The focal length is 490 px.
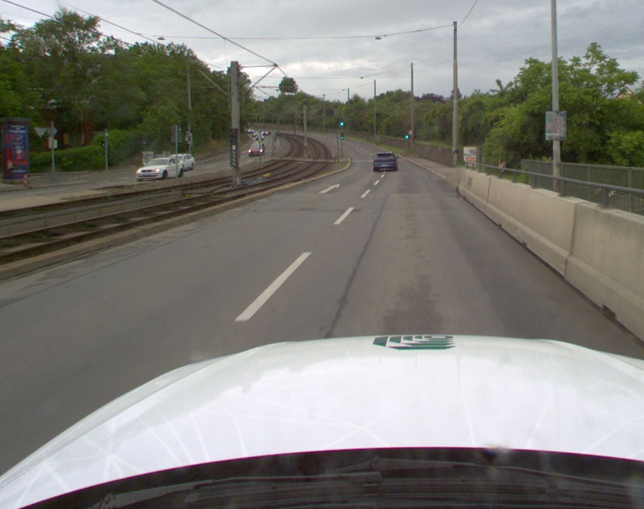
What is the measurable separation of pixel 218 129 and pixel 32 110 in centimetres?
3069

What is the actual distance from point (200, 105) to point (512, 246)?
65.1 m

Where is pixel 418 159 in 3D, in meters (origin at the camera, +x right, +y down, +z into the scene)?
(10.63, -10.00, 51.99)

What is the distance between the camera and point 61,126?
62.0 metres

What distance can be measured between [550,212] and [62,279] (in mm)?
6327

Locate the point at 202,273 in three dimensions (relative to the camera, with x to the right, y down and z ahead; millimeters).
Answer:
(-1443, 190, 6736)

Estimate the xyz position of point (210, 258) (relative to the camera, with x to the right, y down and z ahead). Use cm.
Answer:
(-156, 1, 773)

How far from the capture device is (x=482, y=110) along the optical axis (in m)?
36.6

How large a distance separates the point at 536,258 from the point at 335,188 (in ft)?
44.7

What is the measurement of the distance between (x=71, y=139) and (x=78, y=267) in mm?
62450

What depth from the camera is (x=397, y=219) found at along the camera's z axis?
426 inches

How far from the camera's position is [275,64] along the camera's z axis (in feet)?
83.0

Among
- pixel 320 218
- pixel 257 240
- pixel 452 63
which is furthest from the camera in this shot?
pixel 452 63

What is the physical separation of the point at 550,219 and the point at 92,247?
22.8 ft

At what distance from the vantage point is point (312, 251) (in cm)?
777

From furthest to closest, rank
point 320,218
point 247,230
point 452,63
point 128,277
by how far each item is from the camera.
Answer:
point 452,63, point 320,218, point 247,230, point 128,277

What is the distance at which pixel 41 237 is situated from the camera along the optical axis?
1108cm

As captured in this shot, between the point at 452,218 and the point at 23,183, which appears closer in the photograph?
the point at 452,218

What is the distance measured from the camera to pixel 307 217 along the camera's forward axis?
1190 cm

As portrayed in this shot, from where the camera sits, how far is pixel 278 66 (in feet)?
82.7

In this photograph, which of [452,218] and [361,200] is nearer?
[452,218]

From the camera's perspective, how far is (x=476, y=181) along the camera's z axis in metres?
13.3
